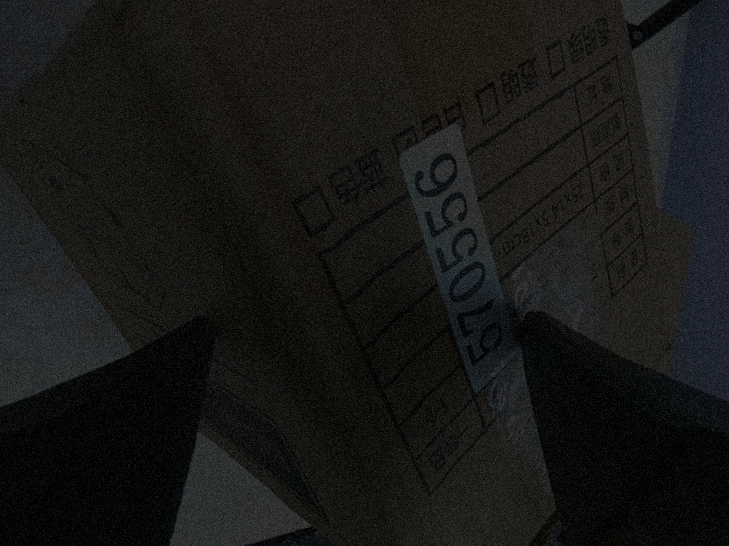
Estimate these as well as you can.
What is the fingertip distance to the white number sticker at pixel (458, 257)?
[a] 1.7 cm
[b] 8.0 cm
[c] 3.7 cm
[c]
